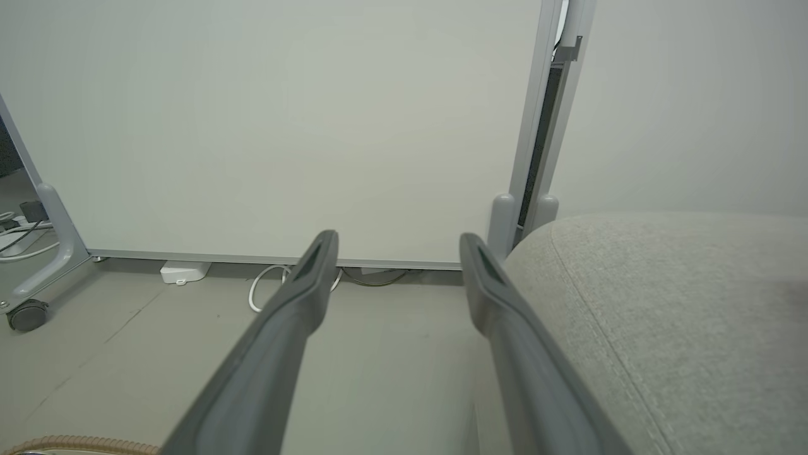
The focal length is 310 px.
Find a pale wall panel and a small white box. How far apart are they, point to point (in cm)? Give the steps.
Pale wall panel: pixel (284, 127), depth: about 53.6 cm
Small white box: pixel (184, 272), depth: about 71.1 cm
Gap across the image: about 41.4 cm
Depth gap = 71.1 - 53.6 = 17.5 cm
Distance = sqrt(gap across the image^2 + depth gap^2) = sqrt(41.4^2 + 17.5^2) = 44.9 cm
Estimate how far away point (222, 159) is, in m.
0.571
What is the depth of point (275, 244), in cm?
66.2
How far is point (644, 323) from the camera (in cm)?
16.9
